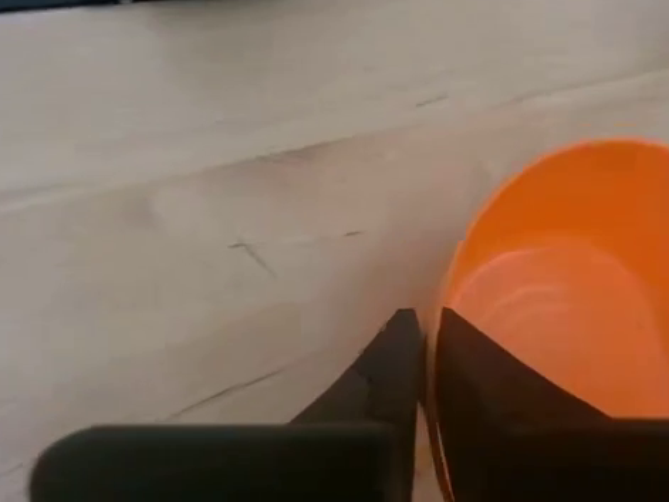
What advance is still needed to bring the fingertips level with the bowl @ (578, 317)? 3.0cm
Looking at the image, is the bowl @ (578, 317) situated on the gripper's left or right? right
